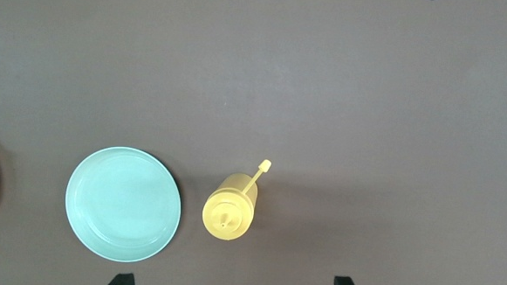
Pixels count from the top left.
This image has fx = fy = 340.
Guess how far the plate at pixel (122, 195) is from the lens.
23 inches
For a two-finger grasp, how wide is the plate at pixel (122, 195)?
8 inches
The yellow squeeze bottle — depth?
16 inches
